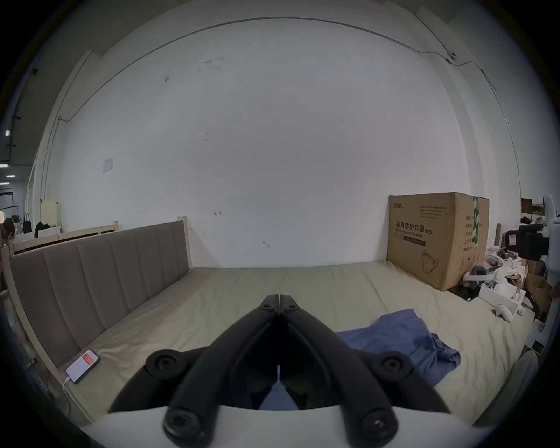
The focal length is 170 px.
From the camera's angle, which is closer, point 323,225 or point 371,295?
point 371,295

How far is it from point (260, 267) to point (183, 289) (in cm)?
54.9

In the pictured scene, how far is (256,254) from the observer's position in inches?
44.58

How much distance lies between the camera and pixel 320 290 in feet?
2.491

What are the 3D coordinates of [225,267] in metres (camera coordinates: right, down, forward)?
(-0.399, 0.314, 1.144)

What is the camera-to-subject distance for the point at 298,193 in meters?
1.086

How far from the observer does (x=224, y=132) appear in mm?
1037

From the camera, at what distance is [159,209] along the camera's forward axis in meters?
1.096

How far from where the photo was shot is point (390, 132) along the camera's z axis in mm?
1011

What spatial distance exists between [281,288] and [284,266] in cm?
34.1

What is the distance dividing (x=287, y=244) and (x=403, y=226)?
817mm

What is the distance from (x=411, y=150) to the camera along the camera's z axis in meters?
1.018

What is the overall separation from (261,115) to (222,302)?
119.6cm

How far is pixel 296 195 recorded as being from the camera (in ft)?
3.567

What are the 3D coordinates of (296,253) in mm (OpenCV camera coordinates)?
(114, 196, 1128)

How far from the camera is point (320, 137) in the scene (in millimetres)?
1039

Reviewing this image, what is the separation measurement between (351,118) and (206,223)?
1.340 m

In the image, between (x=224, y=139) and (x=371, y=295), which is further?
(x=224, y=139)

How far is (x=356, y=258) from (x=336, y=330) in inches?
30.47

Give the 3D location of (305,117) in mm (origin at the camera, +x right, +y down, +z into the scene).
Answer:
(179, -770, 1023)
